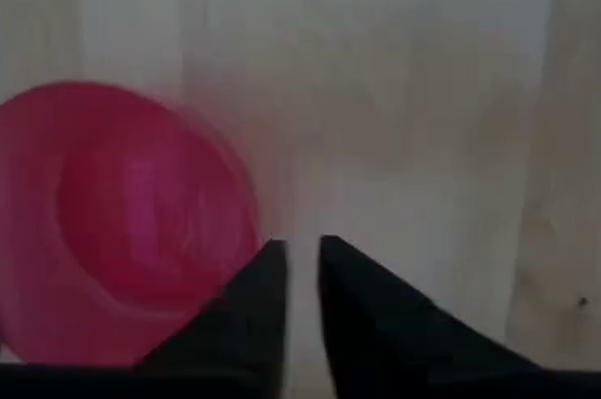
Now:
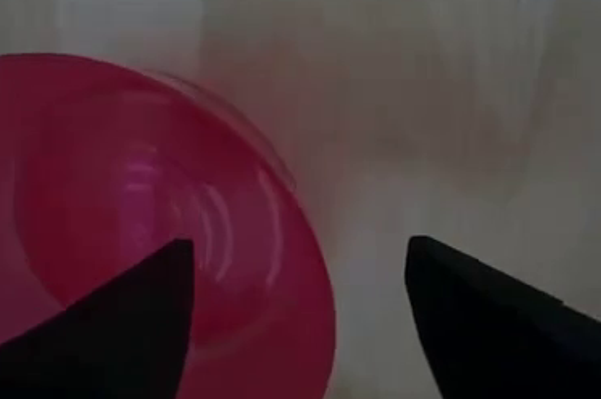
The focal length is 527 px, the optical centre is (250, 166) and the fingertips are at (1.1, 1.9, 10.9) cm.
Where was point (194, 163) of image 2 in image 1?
[184, 170]
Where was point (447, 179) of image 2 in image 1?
[356, 167]
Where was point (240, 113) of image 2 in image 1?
[212, 124]
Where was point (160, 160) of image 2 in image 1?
[159, 167]
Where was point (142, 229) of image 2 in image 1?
[146, 221]
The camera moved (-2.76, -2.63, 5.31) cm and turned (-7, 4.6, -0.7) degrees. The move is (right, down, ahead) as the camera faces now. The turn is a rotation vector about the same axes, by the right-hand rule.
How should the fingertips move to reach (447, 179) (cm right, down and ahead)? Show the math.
Match in image 1: (356, 167)
Lens distortion: small
Corrected for the turn = (356, 167) rotated by (7, -4.6, 0.7) degrees = (313, 104)
Shift in x = 313 - 447 = -134 px
Pixels from centre = 313 - 250 = 63 px
Depth = (focal length * move right - pixels from centre * move ahead) / shift = (527 * (-2.76) - 63 * 5.31) / (-134) = (-1454.52 - 334.53) / (-134) = -1789.05 / (-134) = 13.4 cm
Right of the camera = (x - centre x) * depth / focal length = (447 - 250) * 13.4 / 527 = 5.0 cm
Down from the camera = (y - centre y) * depth / focal length = (179 - 166) * 13.4 / 527 = 0.3 cm
Offset = (right, down, depth) - fingertips = (5.0, 0.3, 13.4) - (1.1, 1.9, 10.9) = (3.9, -1.6, 2.5) cm
Between the fingers? no
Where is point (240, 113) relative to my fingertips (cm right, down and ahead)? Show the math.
Match in image 1: (212, 124)
Lens distortion: small
Corrected for the turn = (212, 124) rotated by (7, -4.6, 0.7) degrees = (169, 57)
Shift in x = 169 - 240 = -71 px
Pixels from centre = 169 - 250 = -81 px
Depth = (focal length * move right - pixels from centre * move ahead) / shift = (527 * (-2.76) - (-81) * 5.31) / (-71) = (-1454.52 - (-430.11)) / (-71) = -1024.41 / (-71) = 14.4 cm
Right of the camera = (x - centre x) * depth / focal length = (240 - 250) * 14.4 / 527 = -0.3 cm
Down from the camera = (y - centre y) * depth / focal length = (113 - 166) * 14.4 / 527 = -1.4 cm
Offset = (right, down, depth) - fingertips = (-0.3, -1.4, 14.4) - (1.1, 1.9, 10.9) = (-1.4, -3.3, 3.5) cm
Between the fingers? no
